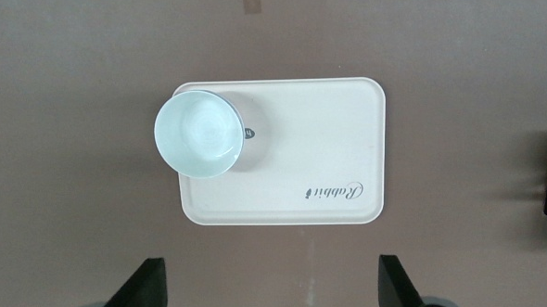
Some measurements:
Query: Distance, please: fingertips to the white bowl @ (197, 127). Report lengths in cm. Just the number.
Result: 38.4
